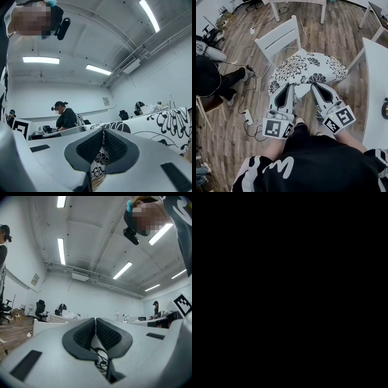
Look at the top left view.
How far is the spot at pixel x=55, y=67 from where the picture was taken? Its depth is about 240.7 cm.
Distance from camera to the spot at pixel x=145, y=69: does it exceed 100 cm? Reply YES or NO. YES
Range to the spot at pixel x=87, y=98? It's roughly 336.8 cm from the lens.
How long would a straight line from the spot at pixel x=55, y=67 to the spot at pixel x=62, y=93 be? Roughly 128.5 cm in a straight line.
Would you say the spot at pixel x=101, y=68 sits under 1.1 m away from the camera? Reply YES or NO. NO
